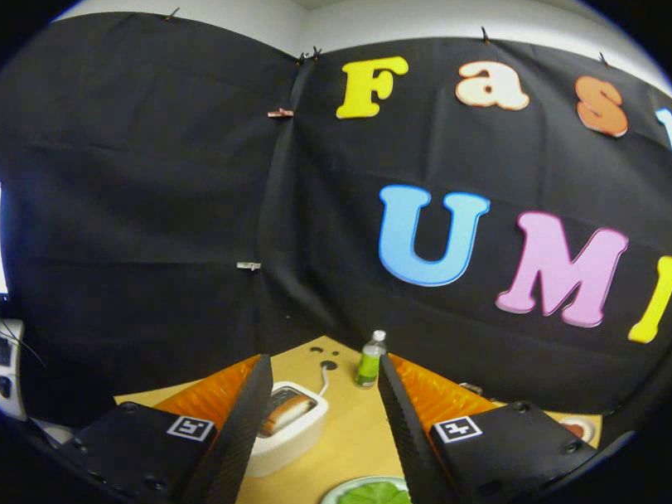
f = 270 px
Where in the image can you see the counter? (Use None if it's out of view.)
(343, 428)
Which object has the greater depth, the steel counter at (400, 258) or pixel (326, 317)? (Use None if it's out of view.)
None
